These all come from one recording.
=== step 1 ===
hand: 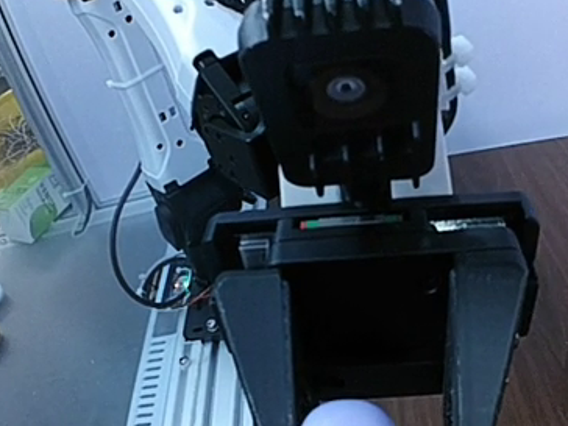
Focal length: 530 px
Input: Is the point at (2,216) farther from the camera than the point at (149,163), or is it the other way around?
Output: The point at (2,216).
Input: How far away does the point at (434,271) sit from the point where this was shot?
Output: 13.9 cm.
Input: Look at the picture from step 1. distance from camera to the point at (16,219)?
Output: 75.8 cm.
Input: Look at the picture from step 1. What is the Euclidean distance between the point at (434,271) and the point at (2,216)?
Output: 79.7 cm.
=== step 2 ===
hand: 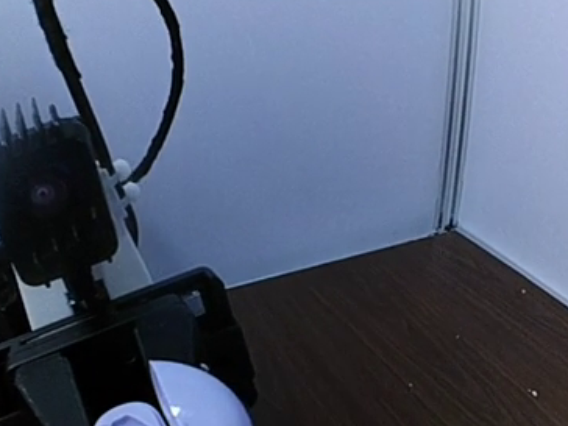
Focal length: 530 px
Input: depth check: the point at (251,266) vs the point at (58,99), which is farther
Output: The point at (251,266).
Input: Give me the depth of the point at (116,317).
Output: 17.8 cm.
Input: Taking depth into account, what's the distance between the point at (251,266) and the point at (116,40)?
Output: 38.7 cm.
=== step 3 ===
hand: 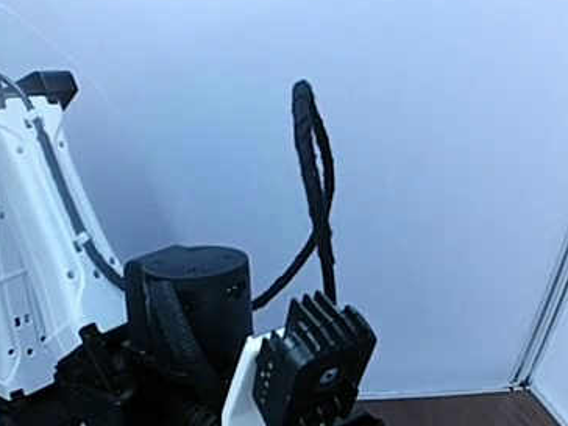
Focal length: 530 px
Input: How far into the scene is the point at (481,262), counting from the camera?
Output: 76.3 cm.
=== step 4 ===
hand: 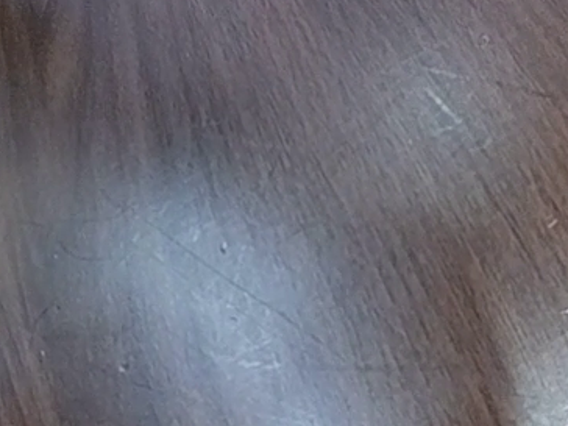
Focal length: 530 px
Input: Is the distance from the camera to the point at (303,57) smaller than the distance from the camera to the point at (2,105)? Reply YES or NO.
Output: YES.
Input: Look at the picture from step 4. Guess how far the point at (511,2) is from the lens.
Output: 11.5 cm.
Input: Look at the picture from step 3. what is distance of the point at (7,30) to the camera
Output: 52.4 cm.
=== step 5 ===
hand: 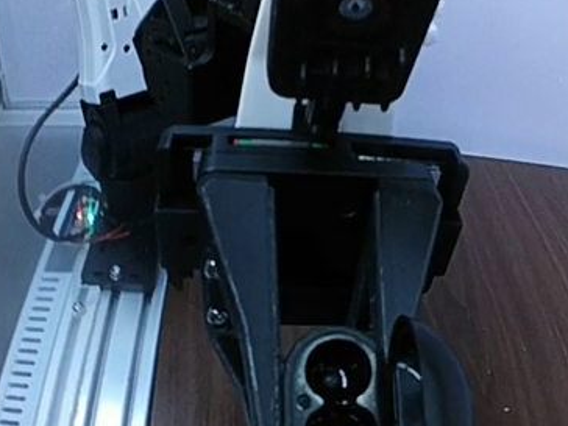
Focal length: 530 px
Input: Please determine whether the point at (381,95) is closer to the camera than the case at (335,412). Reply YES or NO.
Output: NO.
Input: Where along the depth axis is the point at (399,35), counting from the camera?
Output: 11.5 cm.
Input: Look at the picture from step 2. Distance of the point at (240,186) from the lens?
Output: 75.1 cm.
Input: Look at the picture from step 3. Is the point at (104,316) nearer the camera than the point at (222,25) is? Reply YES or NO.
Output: YES.
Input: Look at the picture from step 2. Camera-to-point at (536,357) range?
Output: 57.2 cm.
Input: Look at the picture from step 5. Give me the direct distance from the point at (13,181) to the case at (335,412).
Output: 55.4 cm.
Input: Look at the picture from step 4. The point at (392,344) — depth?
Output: 10.4 cm.
